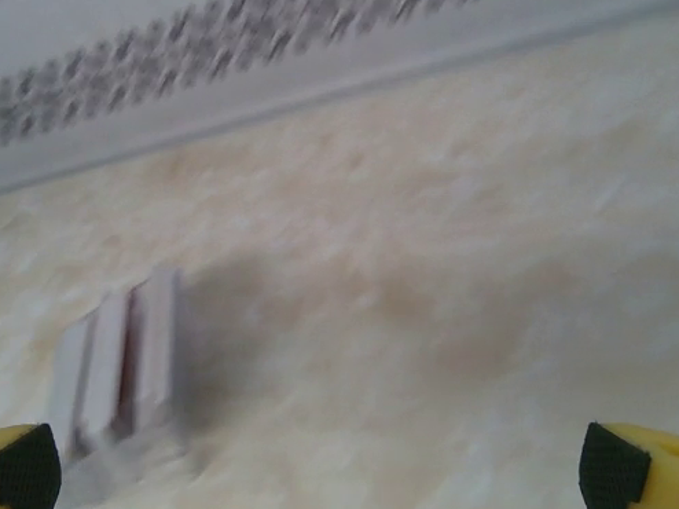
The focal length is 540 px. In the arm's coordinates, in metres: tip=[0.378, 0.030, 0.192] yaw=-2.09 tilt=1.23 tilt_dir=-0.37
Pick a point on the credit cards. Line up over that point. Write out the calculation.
Credit cards: at (118, 372)
Going straight down, the gripper lands: below the image
Gap right in the image: about -0.156 m
Gap up in the image: about 0.106 m
Image right, in the arm's axes = (cos(yaw), sin(yaw)) = (cos(-2.09), sin(-2.09)) = (-0.496, -0.868)
Image up, in the arm's axes = (-sin(yaw), cos(yaw)) = (0.868, -0.496)
Move = gap right * image right + gap up * image up = -0.156 * (-0.496, -0.868) + 0.106 * (0.868, -0.496) = (0.169, 0.083) m
New position = tip + move = (0.378, 0.030) + (0.169, 0.083) = (0.547, 0.113) m
Distance to move = sqrt(0.169^2 + 0.083^2) = 0.188 m
Lined up before the move (within 0.02 m)? 0.188 >= 0.02, so no
